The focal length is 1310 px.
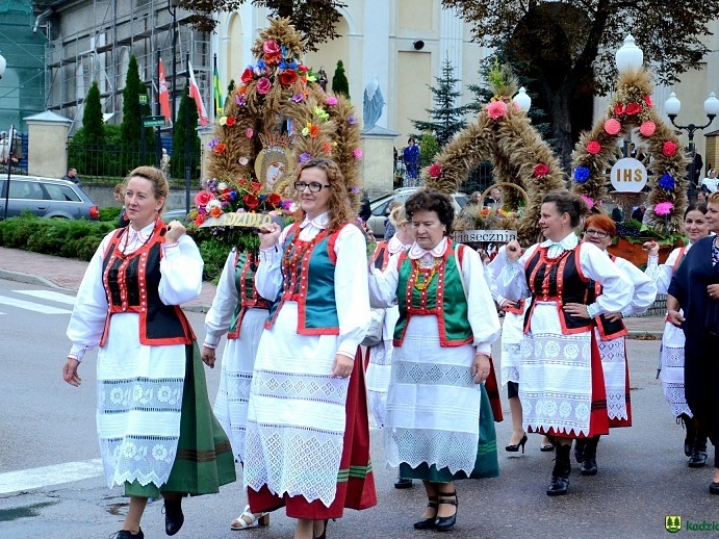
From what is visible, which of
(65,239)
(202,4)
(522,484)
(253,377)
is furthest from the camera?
(202,4)

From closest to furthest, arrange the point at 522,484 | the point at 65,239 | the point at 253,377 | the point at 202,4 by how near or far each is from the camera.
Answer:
the point at 253,377
the point at 522,484
the point at 65,239
the point at 202,4

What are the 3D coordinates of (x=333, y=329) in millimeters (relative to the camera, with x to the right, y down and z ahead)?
(-123, 284, 6222)

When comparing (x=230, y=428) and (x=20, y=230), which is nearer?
(x=230, y=428)

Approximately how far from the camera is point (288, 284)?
640 cm

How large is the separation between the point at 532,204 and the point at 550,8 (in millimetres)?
23418

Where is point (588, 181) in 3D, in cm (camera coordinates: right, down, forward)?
(247, -95, 1422)

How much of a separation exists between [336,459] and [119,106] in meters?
50.5

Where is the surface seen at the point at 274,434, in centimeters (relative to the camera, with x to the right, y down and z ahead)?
(-41, 79, 625)

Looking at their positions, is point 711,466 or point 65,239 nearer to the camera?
point 711,466

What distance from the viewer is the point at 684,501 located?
7.68 metres

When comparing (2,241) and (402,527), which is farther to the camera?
(2,241)

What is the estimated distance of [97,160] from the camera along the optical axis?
36.4m

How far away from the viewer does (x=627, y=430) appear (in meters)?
10.1

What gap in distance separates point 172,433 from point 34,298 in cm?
1329

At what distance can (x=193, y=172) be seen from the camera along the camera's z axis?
40140 millimetres

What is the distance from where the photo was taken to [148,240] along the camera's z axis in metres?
6.42

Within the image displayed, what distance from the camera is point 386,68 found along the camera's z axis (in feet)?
148

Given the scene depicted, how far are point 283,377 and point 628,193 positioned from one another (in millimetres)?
10264

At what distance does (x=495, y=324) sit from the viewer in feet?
22.9

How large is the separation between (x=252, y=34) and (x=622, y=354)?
3585 cm

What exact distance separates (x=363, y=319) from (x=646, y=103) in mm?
8685

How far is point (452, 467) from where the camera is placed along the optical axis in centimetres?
696
